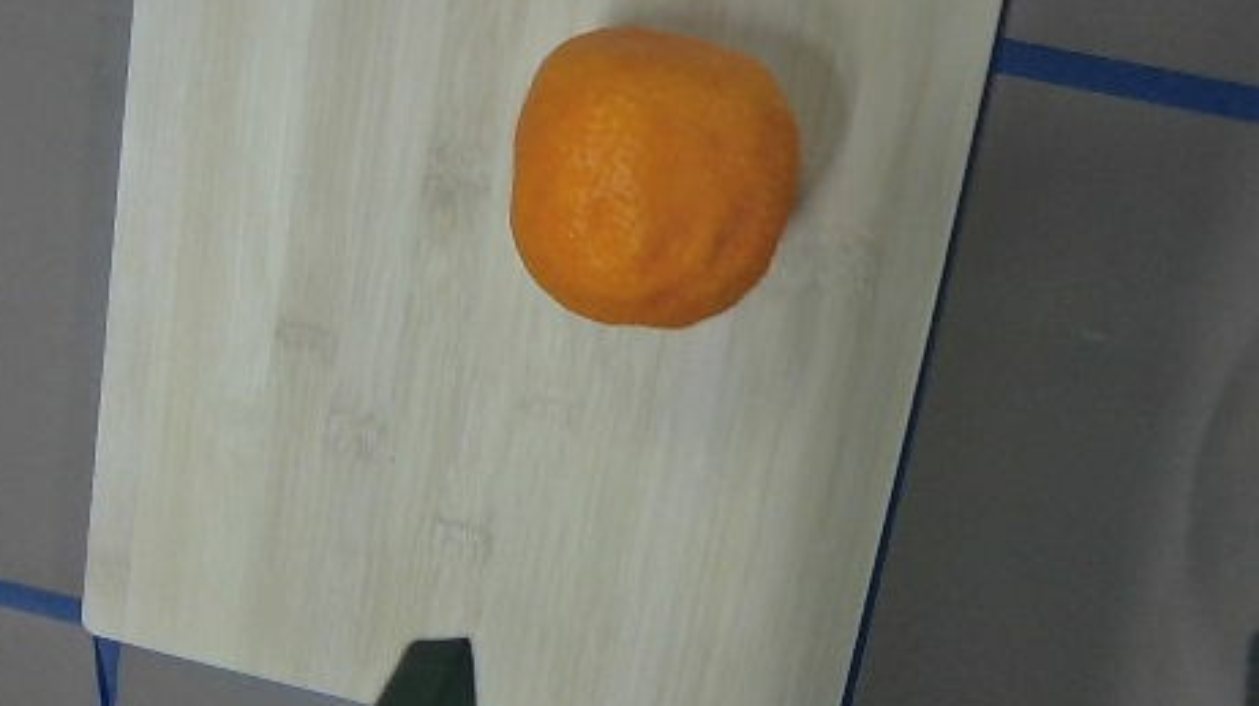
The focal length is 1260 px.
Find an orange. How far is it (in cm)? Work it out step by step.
Pixel: (655, 137)
Endpoints: (645, 322), (665, 34)
Span in pixels = sqrt((665 - 645)^2 + (322 - 34)^2) = 289 px
Real span: about 6.8 cm
Distance = focal length * real span / span in pixels = 1260 * 6.8 / 289 = 29.6 cm
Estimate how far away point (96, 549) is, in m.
0.38
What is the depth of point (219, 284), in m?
0.36
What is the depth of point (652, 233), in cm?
27.5
